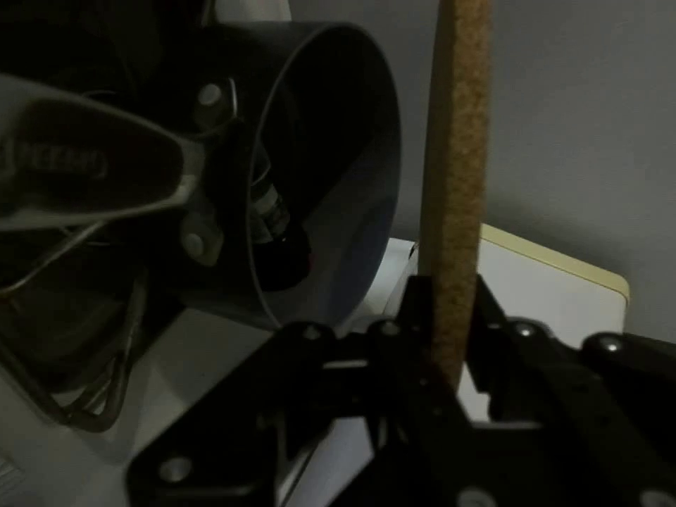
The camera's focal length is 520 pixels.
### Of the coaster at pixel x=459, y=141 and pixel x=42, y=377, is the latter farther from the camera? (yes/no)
Yes.

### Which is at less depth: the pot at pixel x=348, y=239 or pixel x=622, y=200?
The pot at pixel x=348, y=239.

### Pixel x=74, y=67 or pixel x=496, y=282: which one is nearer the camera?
Pixel x=74, y=67.

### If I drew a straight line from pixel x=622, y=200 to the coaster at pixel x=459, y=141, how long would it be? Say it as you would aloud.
Fourteen inches.

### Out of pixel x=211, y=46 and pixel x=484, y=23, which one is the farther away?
Pixel x=211, y=46.

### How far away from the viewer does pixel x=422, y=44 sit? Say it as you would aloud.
Sixteen inches.

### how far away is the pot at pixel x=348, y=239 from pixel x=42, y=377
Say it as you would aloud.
Eight inches.

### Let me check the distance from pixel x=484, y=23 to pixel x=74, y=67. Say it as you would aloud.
Eight inches.

